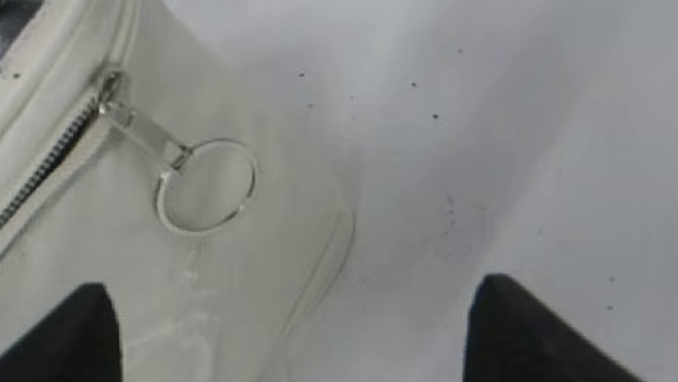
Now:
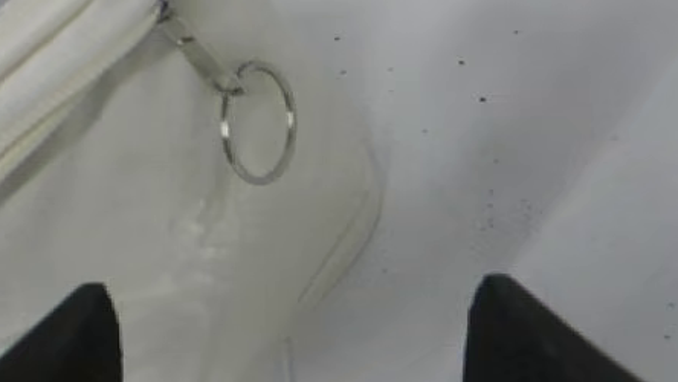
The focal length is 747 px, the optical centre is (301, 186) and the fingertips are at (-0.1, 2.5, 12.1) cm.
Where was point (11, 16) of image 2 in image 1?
out of view
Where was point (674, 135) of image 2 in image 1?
[610, 130]
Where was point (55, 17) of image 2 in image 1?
[1, 120]
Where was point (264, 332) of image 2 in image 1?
[261, 351]
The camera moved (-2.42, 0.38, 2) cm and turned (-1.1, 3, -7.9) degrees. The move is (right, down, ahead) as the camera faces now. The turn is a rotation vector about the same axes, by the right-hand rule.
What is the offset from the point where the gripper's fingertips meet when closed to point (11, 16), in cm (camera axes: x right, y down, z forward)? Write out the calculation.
Match in image 1: out of view, so can't triangulate
Depth by eye ≈ 14.2 cm
Right of the camera = (x - centre x) * depth / focal length = (11 - 301) * 14.2 / 747 = -5.5 cm
Down from the camera = (y - centre y) * depth / focal length = (16 - 186) * 14.2 / 747 = -3.2 cm
From the fingertips = (right, down, depth) - fingertips = (-5.5, -3.2, 14.2) - (-0.1, 2.5, 12.1) = (-5.4, -5.7, 2.1) cm
If I closed now, would that point be between the fingertips? no
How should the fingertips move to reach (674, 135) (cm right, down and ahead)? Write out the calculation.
Match in image 1: (610, 130)
Lens distortion: small
Corrected for the turn = (610, 130) rotated by (1.1, -3, 7.9) degrees = (571, 156)
Parallax in x = 571 - 674 = -103 px
Pixels from centre = 571 - 301 = 270 px
Depth = (focal length * move right - pixels from centre * move ahead) / parallax = (747 * (-2.42) - 270 * 2) / (-103) = (-1807.74 - 540) / (-103) = -2347.74 / (-103) = 22.8 cm
Right of the camera = (x - centre x) * depth / focal length = (674 - 301) * 22.8 / 747 = 11.4 cm
Down from the camera = (y - centre y) * depth / focal length = (135 - 186) * 22.8 / 747 = -1.6 cm
From the fingertips = (right, down, depth) - fingertips = (11.4, -1.6, 22.8) - (-0.1, 2.5, 12.1) = (11.5, -4.1, 10.7) cm
If I closed now, would that point be between the fingertips? no
